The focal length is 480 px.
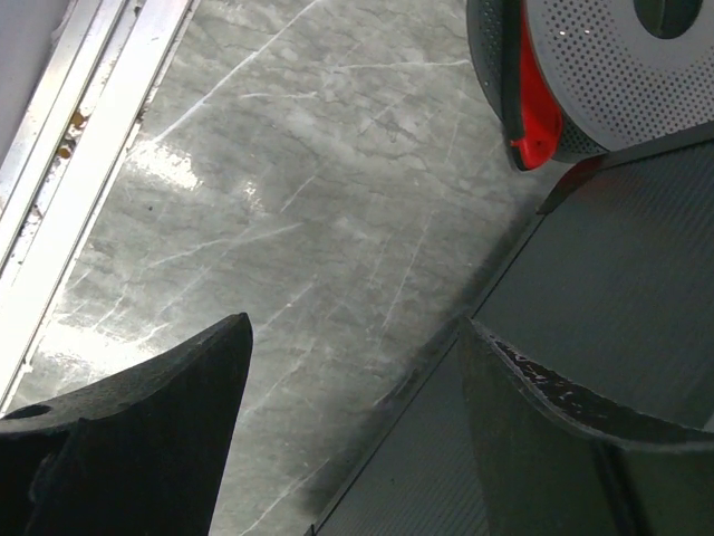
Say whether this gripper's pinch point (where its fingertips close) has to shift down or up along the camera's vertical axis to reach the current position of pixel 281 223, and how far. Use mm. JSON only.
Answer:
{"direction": "up", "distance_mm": 46}

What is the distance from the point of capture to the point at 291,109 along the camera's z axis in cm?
29.6

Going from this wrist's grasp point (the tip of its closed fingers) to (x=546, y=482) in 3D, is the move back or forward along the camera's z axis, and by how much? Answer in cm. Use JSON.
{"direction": "back", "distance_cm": 7.5}

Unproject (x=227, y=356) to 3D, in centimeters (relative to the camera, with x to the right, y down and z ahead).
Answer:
(-3.4, 2.3, 12.7)

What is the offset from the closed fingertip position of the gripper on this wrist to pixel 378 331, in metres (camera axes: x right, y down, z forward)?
(0.017, 0.026, 0.190)

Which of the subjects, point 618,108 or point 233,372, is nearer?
point 233,372

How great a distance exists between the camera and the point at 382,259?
13.00 inches

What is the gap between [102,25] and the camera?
279mm

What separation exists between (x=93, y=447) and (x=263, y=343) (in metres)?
0.254

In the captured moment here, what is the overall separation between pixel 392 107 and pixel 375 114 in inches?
0.48

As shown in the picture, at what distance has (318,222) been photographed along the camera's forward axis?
0.314 meters

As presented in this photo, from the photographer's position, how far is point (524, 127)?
31.5 centimetres

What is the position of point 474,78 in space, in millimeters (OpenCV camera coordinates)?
(80, -128, 323)

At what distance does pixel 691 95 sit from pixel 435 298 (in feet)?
0.683

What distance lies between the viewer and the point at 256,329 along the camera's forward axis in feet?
1.038

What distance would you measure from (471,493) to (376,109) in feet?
0.754

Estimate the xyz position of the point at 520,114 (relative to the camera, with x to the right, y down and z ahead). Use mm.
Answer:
(108, -101, 315)

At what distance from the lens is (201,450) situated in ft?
0.358

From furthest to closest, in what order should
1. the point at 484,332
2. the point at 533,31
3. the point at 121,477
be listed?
1. the point at 533,31
2. the point at 484,332
3. the point at 121,477

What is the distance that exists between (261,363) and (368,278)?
0.091 metres

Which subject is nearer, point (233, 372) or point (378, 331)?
point (233, 372)

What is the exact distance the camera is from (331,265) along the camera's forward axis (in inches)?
12.66

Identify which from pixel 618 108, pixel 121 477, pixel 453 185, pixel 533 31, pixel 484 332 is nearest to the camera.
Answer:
pixel 121 477

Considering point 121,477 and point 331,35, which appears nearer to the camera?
point 121,477

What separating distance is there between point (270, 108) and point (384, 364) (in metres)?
0.188

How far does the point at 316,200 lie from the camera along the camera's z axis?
31.1cm

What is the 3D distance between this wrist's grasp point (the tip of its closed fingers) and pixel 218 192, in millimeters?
179
